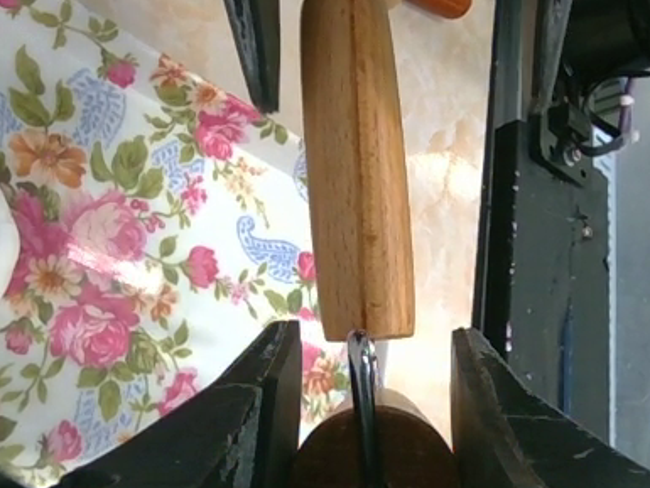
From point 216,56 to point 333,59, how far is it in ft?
0.462

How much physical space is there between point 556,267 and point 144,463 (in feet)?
1.379

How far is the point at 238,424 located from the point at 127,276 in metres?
0.177

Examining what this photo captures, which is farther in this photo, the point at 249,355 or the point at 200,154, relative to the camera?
the point at 200,154

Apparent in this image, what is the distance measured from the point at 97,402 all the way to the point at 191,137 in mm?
107

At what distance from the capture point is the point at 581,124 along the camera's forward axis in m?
0.491

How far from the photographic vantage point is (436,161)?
15.69 inches

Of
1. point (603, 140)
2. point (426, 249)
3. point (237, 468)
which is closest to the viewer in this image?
point (237, 468)

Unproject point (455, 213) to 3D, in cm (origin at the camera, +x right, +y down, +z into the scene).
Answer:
(7.3, -1.7, 40.2)

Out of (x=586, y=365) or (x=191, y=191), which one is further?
(x=586, y=365)

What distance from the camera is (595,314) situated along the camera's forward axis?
48.5 cm

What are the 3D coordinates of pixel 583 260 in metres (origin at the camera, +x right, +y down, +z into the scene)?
(0.176, 0.011, 0.485)

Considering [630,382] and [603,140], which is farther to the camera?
[603,140]

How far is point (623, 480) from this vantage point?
0.238 feet

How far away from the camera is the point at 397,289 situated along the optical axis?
0.563ft

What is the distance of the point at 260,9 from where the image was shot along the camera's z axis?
17.8 cm

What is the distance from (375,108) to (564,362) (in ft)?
1.066

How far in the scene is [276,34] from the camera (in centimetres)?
19.0

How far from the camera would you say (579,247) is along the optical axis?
485 millimetres

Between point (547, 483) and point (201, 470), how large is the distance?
0.036m

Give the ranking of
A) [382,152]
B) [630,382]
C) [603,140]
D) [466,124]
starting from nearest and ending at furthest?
[382,152] < [466,124] < [630,382] < [603,140]

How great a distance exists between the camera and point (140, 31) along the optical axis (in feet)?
0.936

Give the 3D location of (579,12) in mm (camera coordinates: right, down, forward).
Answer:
(171, -155, 479)
